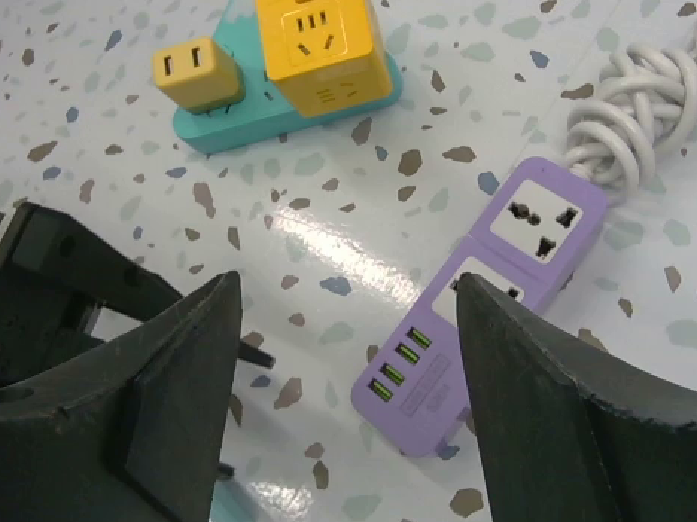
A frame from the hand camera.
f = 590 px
Q: Suppose a hand presses on the camera-view right side of the purple power strip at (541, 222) and shoves it sideways; will the purple power strip go away from the gripper or toward the gripper?
Options: toward the gripper | away from the gripper
A: toward the gripper
Q: Imagine showing someone this image flipped left-to-right; which object would they see farther left, the purple power strip or the yellow cube socket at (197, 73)?
Options: the purple power strip | the yellow cube socket
A: the purple power strip
Q: If a gradient fades the image to black at its top edge, which of the purple power strip or the yellow cube socket would be dimmed more?
Options: the purple power strip | the yellow cube socket
A: the yellow cube socket
Q: Would rotating the camera to the right push the yellow cube socket further from the centre of view?
Options: no | yes
A: yes
